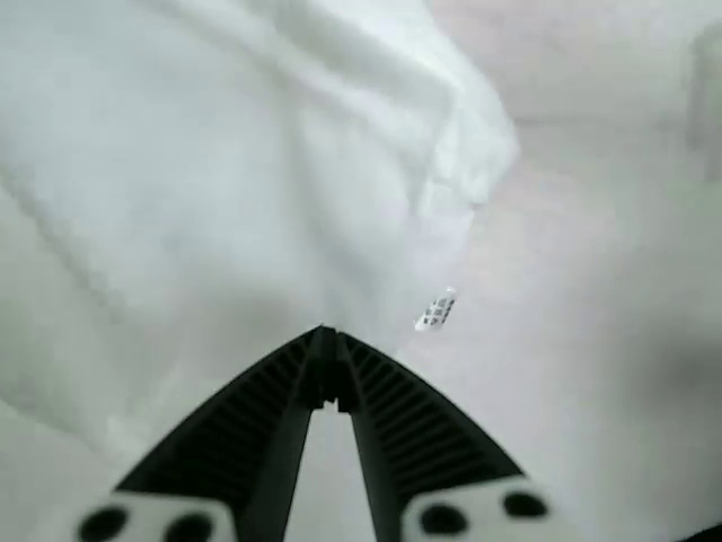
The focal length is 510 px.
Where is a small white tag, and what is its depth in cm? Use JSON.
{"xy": [434, 316], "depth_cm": 18.5}
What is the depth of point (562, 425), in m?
0.209
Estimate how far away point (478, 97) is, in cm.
15.1
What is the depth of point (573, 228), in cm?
17.0
